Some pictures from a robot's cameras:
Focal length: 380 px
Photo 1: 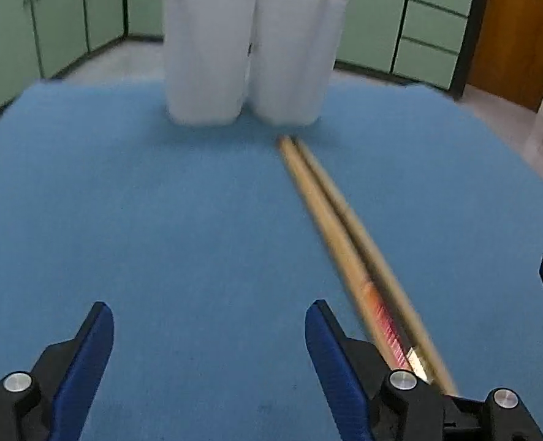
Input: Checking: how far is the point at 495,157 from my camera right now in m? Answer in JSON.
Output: {"answer_m": 0.362}
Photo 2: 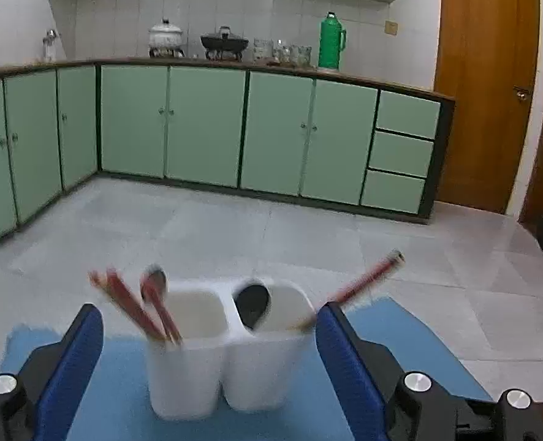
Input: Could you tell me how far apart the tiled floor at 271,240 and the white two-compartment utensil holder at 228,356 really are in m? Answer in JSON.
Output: {"answer_m": 1.503}
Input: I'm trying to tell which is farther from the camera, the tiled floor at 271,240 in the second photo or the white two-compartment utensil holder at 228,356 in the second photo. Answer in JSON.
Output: {"answer": "tiled floor"}
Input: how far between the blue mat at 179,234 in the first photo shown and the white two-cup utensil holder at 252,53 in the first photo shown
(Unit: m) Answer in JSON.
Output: {"answer_m": 0.166}
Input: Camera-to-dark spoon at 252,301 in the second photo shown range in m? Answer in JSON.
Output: {"answer_m": 0.341}
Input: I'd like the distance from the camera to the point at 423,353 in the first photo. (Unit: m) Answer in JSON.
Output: {"answer_m": 0.170}
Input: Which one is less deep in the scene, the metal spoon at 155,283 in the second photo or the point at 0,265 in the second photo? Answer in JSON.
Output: {"answer": "metal spoon at 155,283 in the second photo"}
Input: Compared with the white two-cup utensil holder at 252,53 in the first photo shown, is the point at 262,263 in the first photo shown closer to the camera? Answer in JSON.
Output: {"answer": true}
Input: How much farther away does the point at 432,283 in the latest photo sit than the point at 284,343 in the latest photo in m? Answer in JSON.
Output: {"answer_m": 1.296}
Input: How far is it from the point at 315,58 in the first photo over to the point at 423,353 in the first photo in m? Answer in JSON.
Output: {"answer_m": 0.230}
